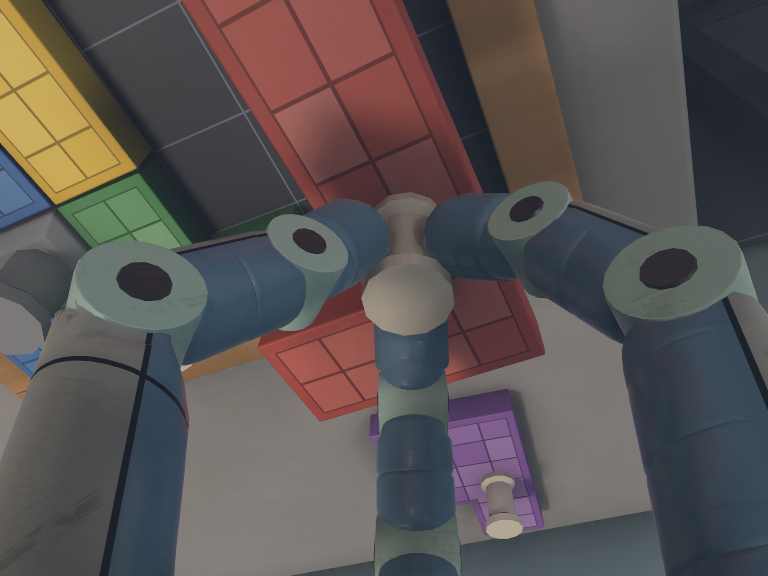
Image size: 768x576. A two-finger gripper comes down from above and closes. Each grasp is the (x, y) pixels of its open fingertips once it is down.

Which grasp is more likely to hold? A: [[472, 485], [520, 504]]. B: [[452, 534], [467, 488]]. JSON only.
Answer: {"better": "A", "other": "finger_hits_object"}

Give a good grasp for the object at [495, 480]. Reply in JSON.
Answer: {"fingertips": [[465, 486], [536, 495]]}

